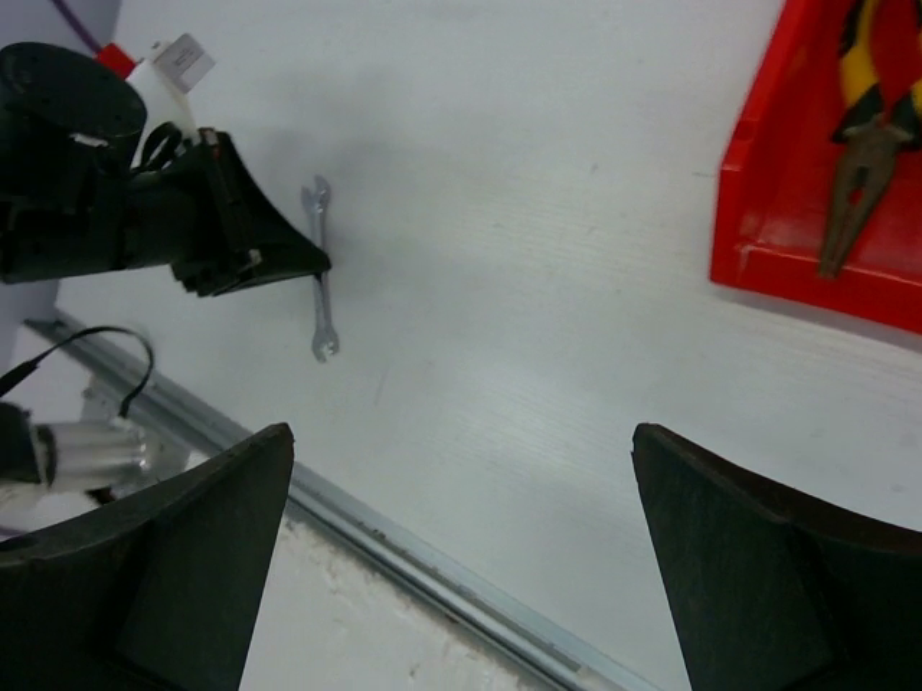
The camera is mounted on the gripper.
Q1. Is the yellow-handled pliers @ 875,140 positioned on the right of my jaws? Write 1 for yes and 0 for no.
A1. 1

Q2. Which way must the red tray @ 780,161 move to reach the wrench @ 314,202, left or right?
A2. left

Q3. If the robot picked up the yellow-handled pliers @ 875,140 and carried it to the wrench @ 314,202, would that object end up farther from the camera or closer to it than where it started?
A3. farther

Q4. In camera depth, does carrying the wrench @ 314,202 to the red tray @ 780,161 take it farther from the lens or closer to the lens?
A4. closer

